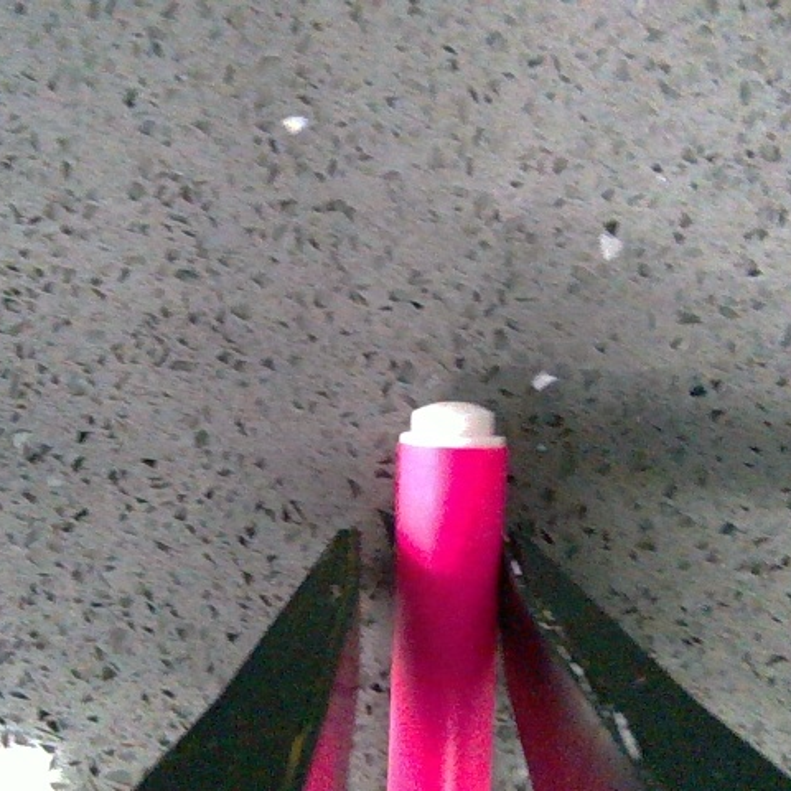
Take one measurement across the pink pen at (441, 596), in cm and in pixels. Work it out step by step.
True size: about 1.3 cm
Edge pixels: (398, 595), (496, 598)
Size in the image = sqrt((496 - 398)^2 + (598 - 595)^2) = 98 px
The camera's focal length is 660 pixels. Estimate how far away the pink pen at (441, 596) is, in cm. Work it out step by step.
Distance from the camera = focal length * true size / size in the image = 660 * 1.3 / 98 = 8.8 cm
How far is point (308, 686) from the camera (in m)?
0.067
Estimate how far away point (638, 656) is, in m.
0.071
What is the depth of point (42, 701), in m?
0.106
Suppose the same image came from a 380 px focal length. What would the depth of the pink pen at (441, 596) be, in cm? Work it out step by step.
Distance from the camera = focal length * true size / size in the image = 380 * 1.3 / 98 = 5.0 cm
